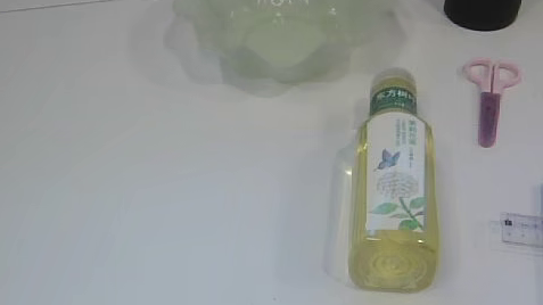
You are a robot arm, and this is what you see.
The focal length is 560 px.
A grasp on the bottle near (395, 230) requires a jaw opening of about 56mm.
